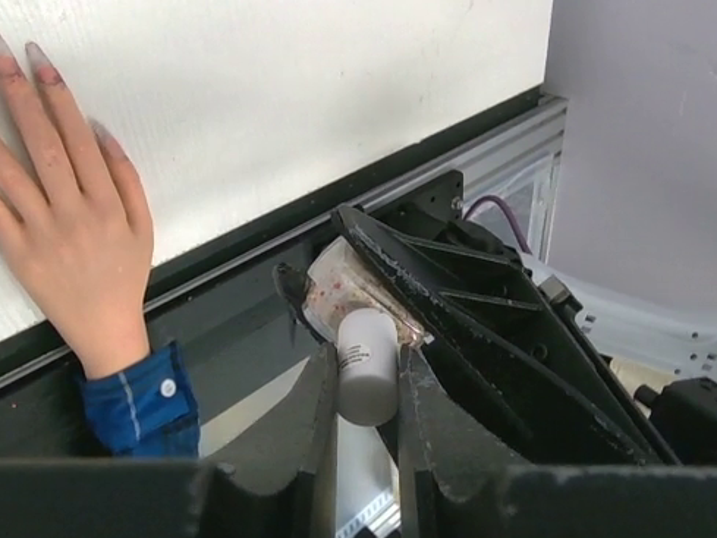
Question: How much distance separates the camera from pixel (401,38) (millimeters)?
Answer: Around 472 mm.

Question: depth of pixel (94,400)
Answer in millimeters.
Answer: Roughly 383 mm from the viewpoint.

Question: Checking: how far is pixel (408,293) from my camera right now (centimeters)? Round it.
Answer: Depth: 18 cm.

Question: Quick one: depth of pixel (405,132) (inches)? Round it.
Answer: I'd say 21 in.

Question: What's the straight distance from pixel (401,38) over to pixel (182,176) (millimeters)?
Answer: I'd say 214 mm.

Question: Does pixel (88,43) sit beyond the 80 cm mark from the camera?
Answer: No

